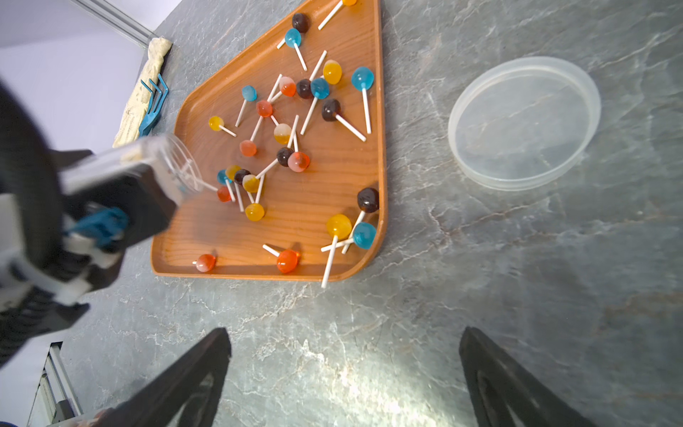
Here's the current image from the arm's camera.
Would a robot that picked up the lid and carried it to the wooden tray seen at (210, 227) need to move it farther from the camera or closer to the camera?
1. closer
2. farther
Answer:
2.
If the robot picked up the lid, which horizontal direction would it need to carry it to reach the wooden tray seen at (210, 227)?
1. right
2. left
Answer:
2.
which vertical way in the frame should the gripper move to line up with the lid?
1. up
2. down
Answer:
1.
